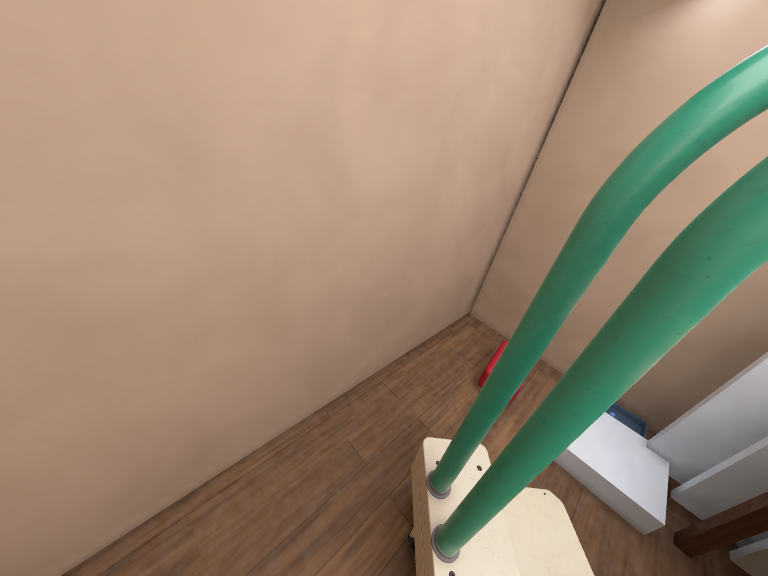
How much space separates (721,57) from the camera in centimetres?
113.2

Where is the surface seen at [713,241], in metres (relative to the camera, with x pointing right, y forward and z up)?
(0.291, 0.238, 0.041)

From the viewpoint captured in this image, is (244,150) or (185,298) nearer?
(244,150)

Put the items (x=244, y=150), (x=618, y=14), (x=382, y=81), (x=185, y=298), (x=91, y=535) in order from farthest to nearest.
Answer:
(x=618, y=14) > (x=91, y=535) > (x=382, y=81) > (x=185, y=298) > (x=244, y=150)

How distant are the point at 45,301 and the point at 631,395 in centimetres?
258.0

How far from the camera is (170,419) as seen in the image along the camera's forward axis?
83.7cm

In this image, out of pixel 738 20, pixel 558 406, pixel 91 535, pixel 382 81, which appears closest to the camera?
pixel 558 406

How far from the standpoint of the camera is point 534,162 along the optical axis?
1.75 meters

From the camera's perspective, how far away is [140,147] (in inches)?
19.62

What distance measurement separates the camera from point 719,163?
1.21m

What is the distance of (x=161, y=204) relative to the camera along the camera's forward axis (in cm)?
56.0

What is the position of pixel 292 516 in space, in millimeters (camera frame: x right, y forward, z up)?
(-359, 1059, -897)

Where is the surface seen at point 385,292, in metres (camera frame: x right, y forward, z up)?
(0.007, 1.313, -0.022)

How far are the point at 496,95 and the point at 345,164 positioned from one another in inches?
31.76

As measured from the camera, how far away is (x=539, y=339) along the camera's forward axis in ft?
1.55

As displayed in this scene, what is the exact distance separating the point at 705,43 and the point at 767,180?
1.71m

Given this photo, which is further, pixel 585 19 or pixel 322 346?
pixel 585 19

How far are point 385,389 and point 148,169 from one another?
1.45 metres

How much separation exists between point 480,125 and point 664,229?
1127mm

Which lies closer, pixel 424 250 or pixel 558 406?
pixel 558 406

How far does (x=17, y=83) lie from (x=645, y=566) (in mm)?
2265

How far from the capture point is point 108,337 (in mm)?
615

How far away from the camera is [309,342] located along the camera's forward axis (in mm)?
1109
